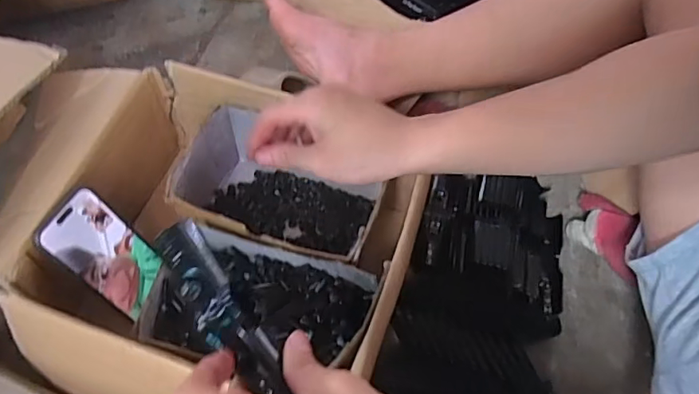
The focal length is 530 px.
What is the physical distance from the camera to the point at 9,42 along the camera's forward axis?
0.576 m

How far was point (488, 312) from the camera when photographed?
56.6cm

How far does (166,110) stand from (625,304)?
579 millimetres

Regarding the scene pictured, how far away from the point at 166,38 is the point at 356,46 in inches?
13.21

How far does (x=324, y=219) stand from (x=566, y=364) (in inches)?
12.09

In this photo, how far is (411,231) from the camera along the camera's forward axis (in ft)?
1.602

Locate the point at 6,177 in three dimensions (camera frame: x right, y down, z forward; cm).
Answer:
(-43.1, -2.4, 64.8)

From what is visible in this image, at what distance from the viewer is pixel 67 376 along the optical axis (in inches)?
18.20

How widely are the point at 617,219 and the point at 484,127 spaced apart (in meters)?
0.313

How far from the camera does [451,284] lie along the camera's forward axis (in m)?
0.573

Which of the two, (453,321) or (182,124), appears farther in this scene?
(182,124)

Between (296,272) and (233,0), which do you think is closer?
(296,272)

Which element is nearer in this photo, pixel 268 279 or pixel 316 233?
pixel 268 279

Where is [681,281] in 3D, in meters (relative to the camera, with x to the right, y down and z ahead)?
(0.298, 0.076, 0.482)

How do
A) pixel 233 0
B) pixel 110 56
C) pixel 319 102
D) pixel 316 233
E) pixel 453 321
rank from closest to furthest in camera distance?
1. pixel 319 102
2. pixel 453 321
3. pixel 316 233
4. pixel 110 56
5. pixel 233 0

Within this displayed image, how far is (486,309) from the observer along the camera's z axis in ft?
1.862

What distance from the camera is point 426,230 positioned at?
0.596 m

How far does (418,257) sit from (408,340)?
0.094 m

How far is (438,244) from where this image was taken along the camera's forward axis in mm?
590

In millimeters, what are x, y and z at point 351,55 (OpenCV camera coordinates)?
(2, -175, 657)

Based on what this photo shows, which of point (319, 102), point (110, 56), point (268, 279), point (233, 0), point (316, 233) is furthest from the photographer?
point (233, 0)

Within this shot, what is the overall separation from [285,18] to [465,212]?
1.116 ft

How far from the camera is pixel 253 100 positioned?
583 millimetres
